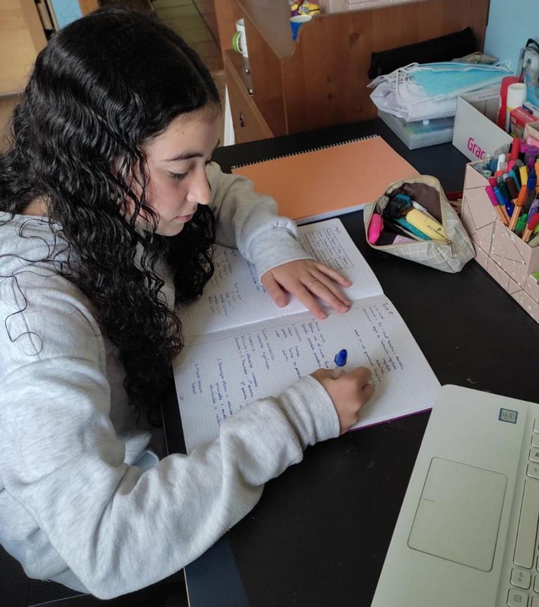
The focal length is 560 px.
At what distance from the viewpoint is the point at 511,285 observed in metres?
0.73

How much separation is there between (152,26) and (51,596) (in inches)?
27.7

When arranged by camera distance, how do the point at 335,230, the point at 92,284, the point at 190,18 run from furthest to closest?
the point at 190,18 > the point at 335,230 > the point at 92,284

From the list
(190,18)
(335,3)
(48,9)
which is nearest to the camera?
(335,3)

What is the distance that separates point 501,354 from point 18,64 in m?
3.43

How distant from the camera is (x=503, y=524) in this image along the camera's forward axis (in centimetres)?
51

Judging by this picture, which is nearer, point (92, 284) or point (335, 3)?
point (92, 284)

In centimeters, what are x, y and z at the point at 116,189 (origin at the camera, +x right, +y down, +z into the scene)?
(-17, -13, 62)

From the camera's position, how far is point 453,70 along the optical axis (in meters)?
1.07

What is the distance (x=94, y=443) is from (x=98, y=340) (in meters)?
0.14

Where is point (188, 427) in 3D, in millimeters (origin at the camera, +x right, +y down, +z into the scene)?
(-90, 138, 626)

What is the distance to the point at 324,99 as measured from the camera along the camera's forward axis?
120cm

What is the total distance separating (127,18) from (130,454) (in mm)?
537

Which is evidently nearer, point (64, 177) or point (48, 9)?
point (64, 177)

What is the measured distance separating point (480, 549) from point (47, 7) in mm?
3467

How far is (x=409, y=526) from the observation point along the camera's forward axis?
20.3 inches

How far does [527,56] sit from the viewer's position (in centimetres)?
99

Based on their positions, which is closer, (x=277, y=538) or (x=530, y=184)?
(x=277, y=538)

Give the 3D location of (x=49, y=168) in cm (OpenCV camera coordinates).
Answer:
(-24, -15, 61)

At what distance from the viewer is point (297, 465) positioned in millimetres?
583

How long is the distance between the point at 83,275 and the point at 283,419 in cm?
28

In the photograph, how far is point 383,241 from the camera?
0.84 metres

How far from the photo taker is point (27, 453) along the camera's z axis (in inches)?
20.4
